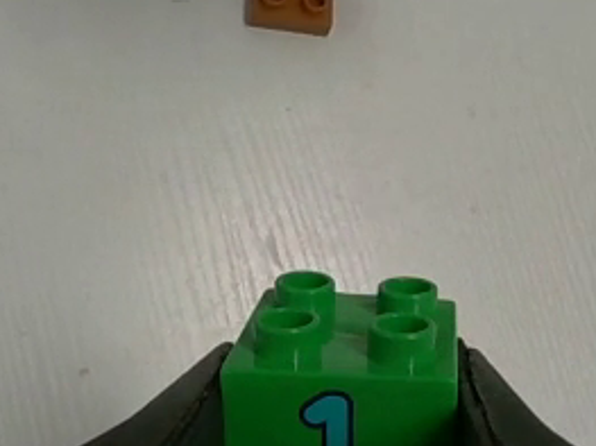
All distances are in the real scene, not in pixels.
Tell me the distance between point <474, 429> and point <48, 127>. -> 10.1 inches
What distance is point <474, 429> from the camera at? -> 4.1 inches
Can you tell me whether point <379, 419> or point <513, 152> is closer to the camera? -> point <379, 419>
Camera-to-point <48, 127> range? -> 12.9 inches
Estimate the camera's range to point <220, 177>. -> 13.2 inches
